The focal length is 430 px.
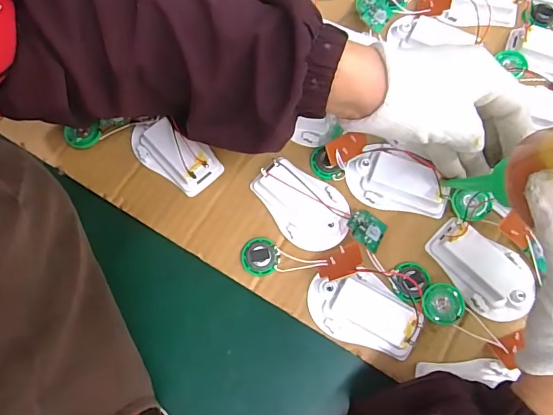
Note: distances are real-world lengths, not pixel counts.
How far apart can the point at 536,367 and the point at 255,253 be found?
184 mm

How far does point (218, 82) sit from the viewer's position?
0.246 m

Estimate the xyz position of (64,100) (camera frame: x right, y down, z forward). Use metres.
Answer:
(-0.126, -0.064, 0.255)

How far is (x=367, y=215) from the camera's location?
0.324 m

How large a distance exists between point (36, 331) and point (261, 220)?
0.564ft

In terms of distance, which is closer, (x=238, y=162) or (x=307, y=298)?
(x=307, y=298)

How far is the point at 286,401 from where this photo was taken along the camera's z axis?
29.8 cm

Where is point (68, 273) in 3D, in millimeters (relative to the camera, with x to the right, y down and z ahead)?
(-112, 35, 231)

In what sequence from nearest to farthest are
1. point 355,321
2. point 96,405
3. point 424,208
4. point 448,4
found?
point 96,405, point 355,321, point 424,208, point 448,4

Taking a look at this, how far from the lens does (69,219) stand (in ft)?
0.810

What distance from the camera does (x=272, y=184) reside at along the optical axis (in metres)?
0.323

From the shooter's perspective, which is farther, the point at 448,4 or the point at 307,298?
the point at 448,4

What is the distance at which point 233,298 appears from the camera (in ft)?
1.046

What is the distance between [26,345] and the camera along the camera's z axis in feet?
0.639

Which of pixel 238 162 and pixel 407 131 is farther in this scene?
pixel 238 162

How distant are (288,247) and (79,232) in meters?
0.145

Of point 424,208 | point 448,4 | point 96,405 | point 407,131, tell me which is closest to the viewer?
point 96,405

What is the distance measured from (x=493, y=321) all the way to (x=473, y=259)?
0.153ft

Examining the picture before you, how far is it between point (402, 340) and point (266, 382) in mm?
99

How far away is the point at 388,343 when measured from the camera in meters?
0.293

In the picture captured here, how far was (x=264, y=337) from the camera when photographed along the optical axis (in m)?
0.312

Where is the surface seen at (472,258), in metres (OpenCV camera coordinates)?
(0.138, 0.036, 0.303)

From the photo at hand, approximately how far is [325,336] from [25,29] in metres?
0.264
